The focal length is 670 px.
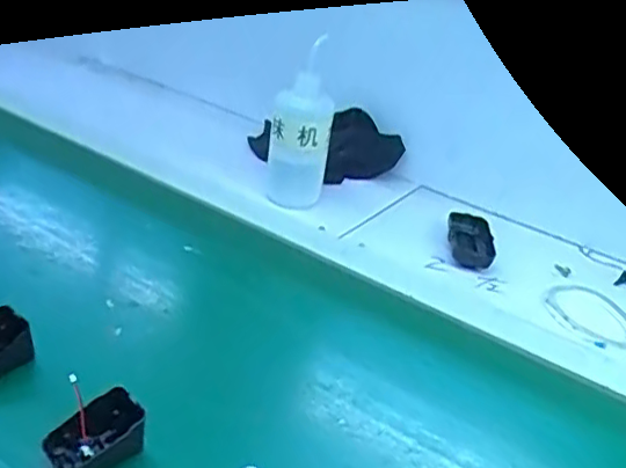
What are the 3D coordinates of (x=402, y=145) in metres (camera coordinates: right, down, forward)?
(0.143, -0.141, 1.062)

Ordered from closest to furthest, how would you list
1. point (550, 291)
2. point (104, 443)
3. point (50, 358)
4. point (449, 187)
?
point (104, 443)
point (50, 358)
point (550, 291)
point (449, 187)

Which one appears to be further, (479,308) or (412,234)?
(412,234)

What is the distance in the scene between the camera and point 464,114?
3.200 ft

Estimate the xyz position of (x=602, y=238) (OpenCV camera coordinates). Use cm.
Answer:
(41.2, 0.6, 94.8)

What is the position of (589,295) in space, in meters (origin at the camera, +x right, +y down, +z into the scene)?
(0.332, 0.074, 0.800)

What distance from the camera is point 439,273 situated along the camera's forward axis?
0.821 m

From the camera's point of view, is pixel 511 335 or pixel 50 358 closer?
pixel 50 358

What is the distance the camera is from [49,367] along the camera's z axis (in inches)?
23.22

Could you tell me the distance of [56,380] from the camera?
59.1 centimetres

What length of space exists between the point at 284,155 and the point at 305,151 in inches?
2.55

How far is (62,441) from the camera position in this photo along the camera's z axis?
1.595ft

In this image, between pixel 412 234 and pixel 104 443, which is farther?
pixel 412 234

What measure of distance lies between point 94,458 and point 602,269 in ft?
2.202

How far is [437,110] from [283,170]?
0.248 metres

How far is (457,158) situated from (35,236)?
59.8 centimetres

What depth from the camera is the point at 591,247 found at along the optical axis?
0.923 meters

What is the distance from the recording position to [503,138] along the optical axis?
963mm

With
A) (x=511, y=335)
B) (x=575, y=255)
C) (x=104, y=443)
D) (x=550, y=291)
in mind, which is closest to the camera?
(x=104, y=443)

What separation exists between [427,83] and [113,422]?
2.242 feet

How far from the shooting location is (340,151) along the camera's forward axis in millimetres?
982

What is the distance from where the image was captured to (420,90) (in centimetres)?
99.3

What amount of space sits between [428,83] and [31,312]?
63.6 cm
